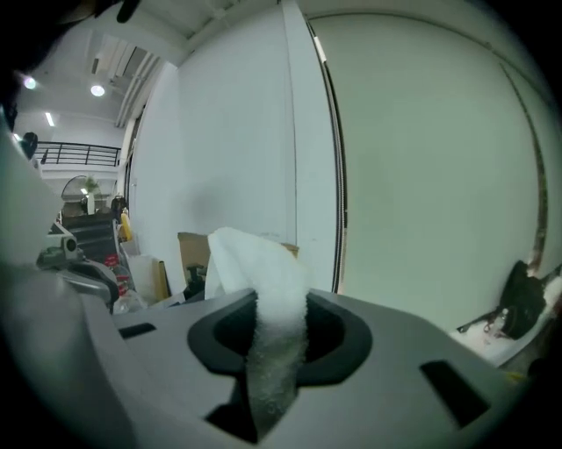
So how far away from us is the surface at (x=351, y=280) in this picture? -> around 0.403 metres
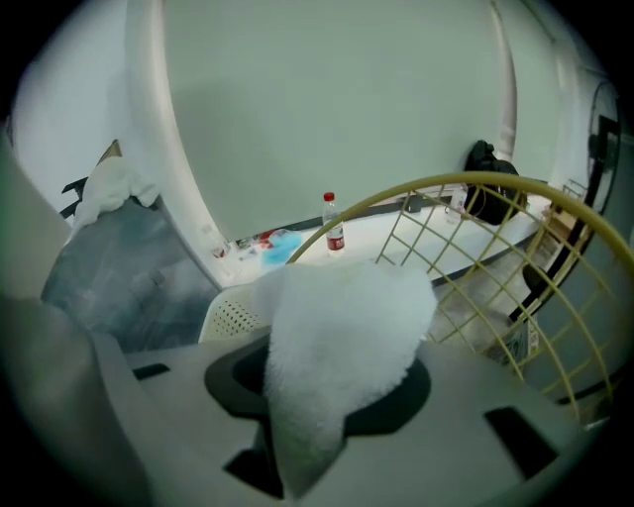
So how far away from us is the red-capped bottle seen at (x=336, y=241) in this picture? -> around 0.497 metres
